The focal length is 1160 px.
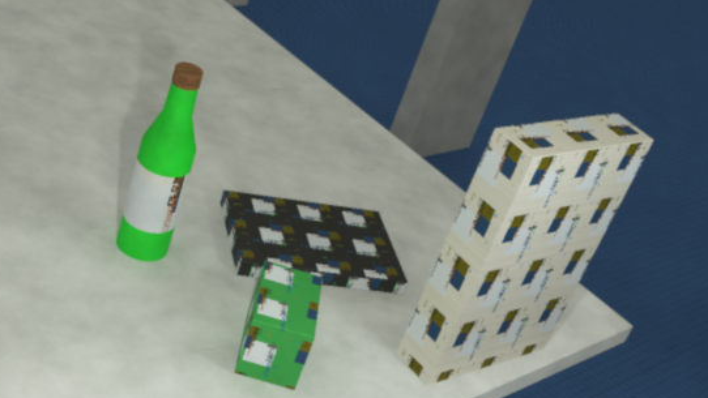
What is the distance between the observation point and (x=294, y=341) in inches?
45.79

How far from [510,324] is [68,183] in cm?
54.3

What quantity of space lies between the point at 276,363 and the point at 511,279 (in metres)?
0.268

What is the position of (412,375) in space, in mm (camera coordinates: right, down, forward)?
(64, 194, 1280)

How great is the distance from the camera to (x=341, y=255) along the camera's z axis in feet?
4.576

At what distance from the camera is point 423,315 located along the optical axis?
1.261 metres

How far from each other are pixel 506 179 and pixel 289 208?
0.376m

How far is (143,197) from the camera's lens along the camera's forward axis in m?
1.256

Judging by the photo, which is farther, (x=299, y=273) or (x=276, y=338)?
(x=299, y=273)

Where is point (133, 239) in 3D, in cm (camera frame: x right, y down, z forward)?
(-24.4, 4.5, 128.3)

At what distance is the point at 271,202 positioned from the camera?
1442mm

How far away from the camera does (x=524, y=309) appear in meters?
1.306

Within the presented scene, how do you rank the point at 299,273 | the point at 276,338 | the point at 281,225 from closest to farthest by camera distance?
the point at 276,338, the point at 299,273, the point at 281,225

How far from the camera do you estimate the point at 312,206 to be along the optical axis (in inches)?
57.71

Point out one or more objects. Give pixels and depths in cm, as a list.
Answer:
- bottle (161, 171): 123.6 cm
- box (280, 325): 115.8 cm

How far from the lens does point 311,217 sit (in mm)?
1444

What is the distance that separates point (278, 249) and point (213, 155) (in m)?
0.230

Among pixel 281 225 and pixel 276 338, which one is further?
pixel 281 225
